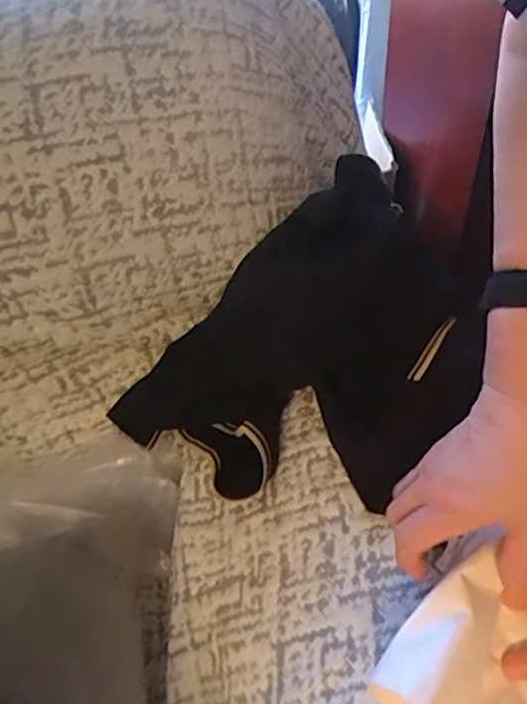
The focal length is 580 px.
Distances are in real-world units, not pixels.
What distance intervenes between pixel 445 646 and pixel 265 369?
0.24m

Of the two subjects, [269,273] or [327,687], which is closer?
[327,687]

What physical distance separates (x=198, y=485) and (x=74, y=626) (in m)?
0.15

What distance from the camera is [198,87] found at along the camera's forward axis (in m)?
0.51

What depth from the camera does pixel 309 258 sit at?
1.706ft

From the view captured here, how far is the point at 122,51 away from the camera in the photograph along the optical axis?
1.602ft

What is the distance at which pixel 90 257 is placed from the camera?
49.2 cm

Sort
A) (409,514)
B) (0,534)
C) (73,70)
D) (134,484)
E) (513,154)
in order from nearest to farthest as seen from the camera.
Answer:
(513,154)
(409,514)
(73,70)
(0,534)
(134,484)

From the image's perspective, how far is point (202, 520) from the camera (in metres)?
0.54

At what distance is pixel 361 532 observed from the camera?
0.46 m

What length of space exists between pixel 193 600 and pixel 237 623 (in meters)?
0.06

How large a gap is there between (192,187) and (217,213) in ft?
0.11

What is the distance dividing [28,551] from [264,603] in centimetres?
21.7

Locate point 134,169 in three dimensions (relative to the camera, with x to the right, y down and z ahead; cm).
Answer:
(-11.0, -15.7, 49.3)

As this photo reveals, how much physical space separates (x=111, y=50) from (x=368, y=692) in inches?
20.78

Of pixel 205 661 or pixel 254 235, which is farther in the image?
pixel 254 235

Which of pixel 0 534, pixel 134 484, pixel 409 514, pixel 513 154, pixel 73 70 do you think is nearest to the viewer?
pixel 513 154

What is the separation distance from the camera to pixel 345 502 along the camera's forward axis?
475 mm

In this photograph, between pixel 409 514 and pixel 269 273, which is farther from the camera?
pixel 269 273

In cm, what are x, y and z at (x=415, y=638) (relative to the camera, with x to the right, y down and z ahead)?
(9.1, 17.0, 34.6)

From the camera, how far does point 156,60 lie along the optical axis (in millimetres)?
497

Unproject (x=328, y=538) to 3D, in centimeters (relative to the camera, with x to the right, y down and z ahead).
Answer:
(5.2, 14.8, 46.1)

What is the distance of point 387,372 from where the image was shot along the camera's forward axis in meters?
0.52
